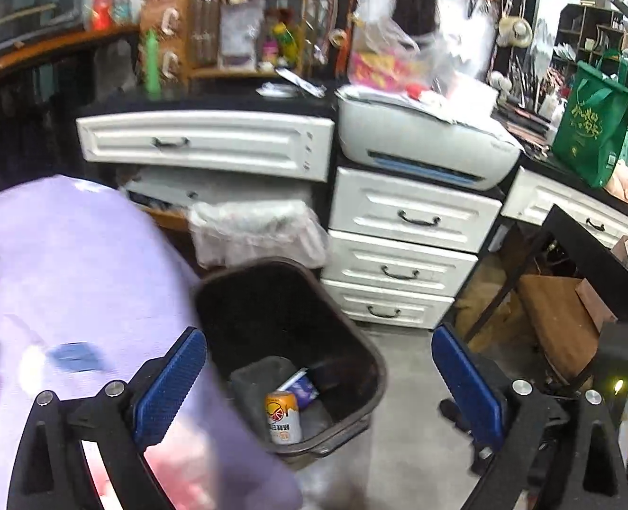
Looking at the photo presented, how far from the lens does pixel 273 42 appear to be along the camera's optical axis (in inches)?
26.97

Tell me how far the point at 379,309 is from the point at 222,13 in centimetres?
105.9

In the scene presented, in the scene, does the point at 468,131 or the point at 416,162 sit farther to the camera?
the point at 416,162

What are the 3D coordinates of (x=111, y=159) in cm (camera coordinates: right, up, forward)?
(-61.0, 28.0, 68.4)

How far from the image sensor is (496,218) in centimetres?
65.9

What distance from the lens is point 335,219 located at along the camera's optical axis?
73.0 cm

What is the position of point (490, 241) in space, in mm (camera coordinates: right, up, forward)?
(504, 37, 721)

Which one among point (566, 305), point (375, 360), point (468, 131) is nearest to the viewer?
point (375, 360)

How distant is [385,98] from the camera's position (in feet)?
1.626

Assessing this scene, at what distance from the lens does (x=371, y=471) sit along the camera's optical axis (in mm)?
650

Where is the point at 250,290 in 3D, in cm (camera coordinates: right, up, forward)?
(-11.2, -6.3, 50.2)

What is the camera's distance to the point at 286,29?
66.5 cm

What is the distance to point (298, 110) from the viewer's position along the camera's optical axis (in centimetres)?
56.8

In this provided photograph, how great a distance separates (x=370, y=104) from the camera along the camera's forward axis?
0.502m

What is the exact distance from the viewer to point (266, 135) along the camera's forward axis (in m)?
0.603

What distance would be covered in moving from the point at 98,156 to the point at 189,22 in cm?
51.2

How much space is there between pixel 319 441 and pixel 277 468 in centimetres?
5.9

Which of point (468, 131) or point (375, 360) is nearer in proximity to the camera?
point (375, 360)

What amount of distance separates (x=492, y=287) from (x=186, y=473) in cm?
106.6

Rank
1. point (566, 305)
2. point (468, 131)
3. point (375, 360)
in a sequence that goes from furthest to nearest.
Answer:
point (566, 305) → point (468, 131) → point (375, 360)

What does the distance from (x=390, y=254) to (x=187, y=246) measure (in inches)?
24.12

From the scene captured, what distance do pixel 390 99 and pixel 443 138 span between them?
0.132 metres

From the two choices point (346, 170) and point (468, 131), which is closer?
point (468, 131)
